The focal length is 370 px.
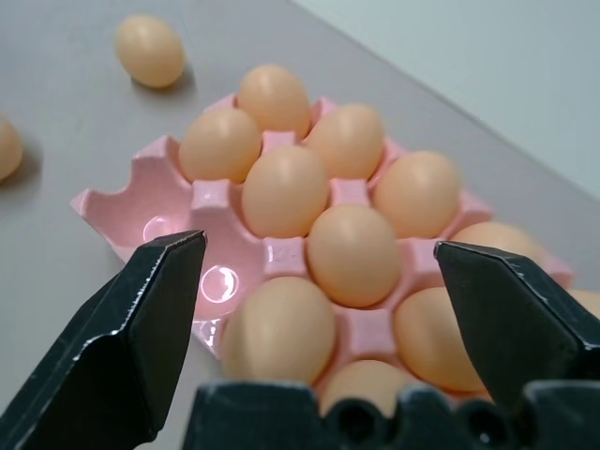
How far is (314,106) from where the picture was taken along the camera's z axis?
211 millimetres

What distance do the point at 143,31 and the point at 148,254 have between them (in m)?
0.208

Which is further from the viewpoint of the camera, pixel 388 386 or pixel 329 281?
pixel 329 281

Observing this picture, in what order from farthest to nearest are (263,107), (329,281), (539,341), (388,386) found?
1. (263,107)
2. (329,281)
3. (388,386)
4. (539,341)

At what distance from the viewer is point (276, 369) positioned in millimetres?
121

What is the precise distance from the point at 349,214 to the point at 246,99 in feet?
0.302

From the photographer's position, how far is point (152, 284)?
0.065 m

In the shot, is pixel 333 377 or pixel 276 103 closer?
pixel 333 377

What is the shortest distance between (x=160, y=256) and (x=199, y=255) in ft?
0.080

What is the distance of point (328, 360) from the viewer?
0.136 meters

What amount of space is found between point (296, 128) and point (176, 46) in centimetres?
10.2

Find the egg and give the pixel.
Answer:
(279, 330)

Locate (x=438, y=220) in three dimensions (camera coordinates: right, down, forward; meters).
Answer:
(0.065, -0.001, 0.169)

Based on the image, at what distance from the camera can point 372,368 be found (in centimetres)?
12.3

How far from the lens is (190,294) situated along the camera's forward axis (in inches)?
3.42

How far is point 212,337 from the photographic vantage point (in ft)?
0.445

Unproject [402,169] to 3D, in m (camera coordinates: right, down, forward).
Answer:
(0.050, -0.025, 0.172)

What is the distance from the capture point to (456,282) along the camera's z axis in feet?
0.308
